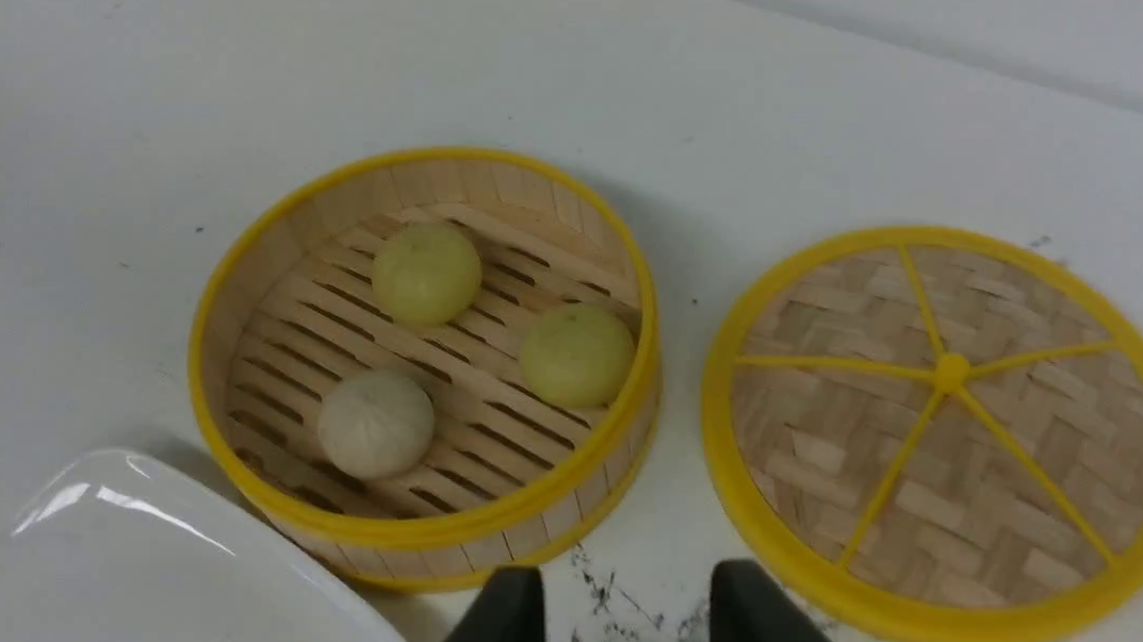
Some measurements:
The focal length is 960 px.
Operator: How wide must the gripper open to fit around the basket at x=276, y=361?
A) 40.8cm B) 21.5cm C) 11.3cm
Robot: B)
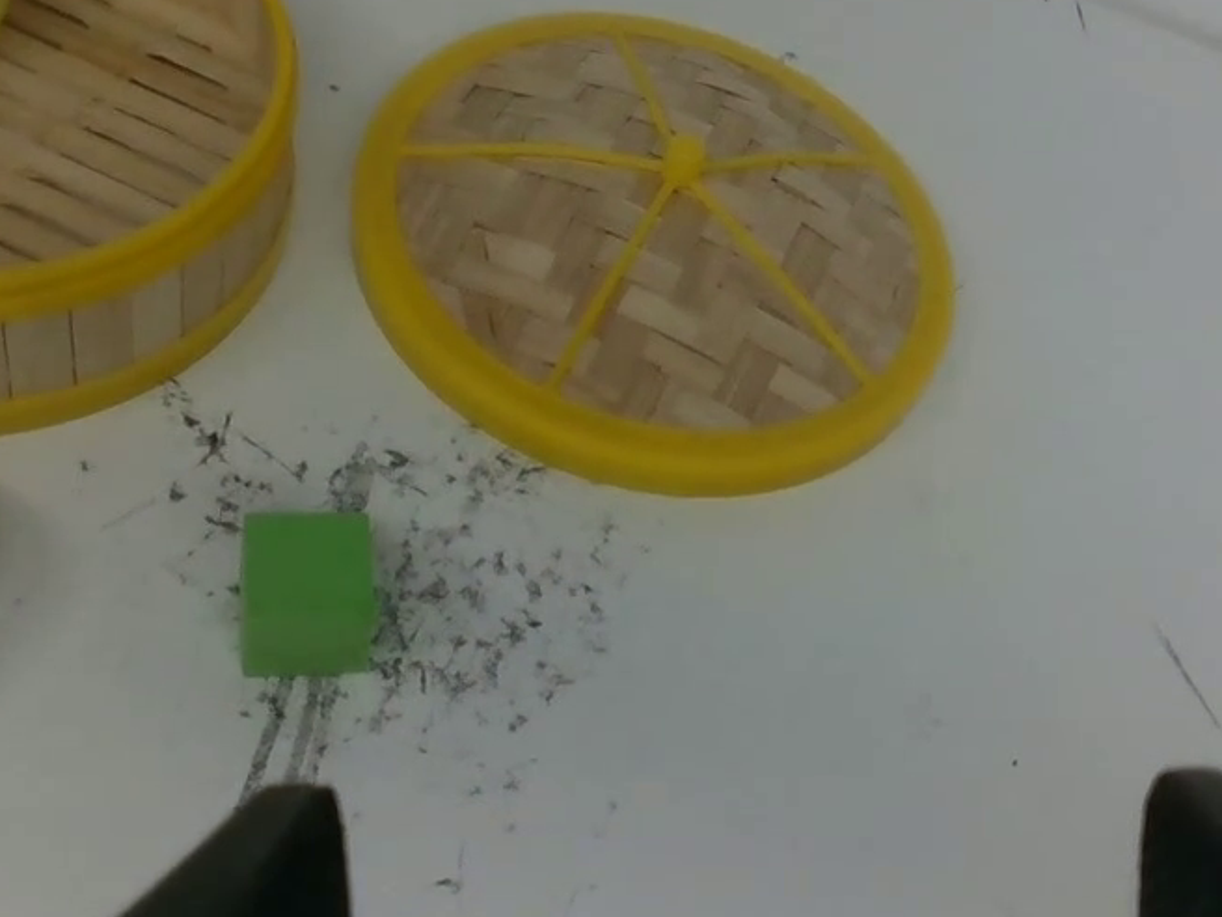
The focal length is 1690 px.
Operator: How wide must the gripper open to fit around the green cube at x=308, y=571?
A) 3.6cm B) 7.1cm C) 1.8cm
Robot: A)
